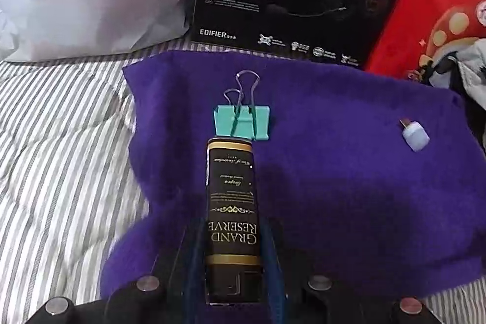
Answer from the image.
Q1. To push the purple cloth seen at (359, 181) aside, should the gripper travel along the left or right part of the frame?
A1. right

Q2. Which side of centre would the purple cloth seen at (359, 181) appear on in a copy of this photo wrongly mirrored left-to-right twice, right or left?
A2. right

